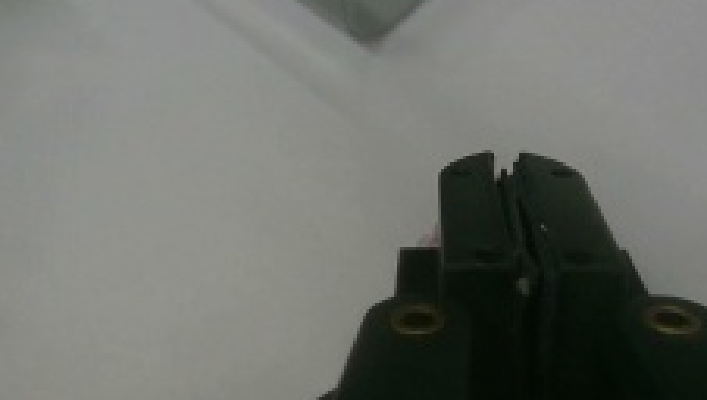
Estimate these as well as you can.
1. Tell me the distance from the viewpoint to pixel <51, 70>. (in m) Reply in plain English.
Depth: 0.260 meters.
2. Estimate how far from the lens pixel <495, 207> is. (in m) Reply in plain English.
It's 0.091 meters away.
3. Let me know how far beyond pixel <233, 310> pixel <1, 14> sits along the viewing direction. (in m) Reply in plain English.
Roughly 0.070 meters.
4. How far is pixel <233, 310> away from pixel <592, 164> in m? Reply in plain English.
Best guess: 0.119 meters.
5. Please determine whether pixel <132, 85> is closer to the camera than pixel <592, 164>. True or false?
false
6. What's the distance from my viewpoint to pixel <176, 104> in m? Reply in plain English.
0.244 meters or so.
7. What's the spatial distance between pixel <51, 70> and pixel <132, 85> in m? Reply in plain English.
roughly 0.033 meters
